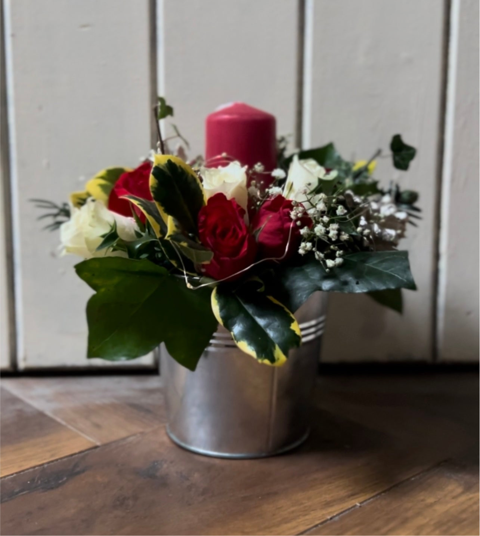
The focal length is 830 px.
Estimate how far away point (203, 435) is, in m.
0.727
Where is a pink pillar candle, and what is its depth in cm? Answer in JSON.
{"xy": [241, 136], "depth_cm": 75.5}
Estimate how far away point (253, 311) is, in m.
0.632
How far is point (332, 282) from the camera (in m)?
0.639
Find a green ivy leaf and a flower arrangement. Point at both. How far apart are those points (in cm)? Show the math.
Green ivy leaf: at (344, 276), depth ≈ 64.2 cm
Flower arrangement: at (232, 246), depth ≈ 62.8 cm
Offset in the image plane ≈ 9.0 cm
Depth offset = 64.2 - 62.8 = 1.4 cm
Straight-line distance = √(offset in the image plane² + depth offset²) = √(9.0² + 1.4²) = 9.1 cm
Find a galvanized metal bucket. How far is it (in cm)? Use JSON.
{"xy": [244, 395], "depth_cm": 70.6}
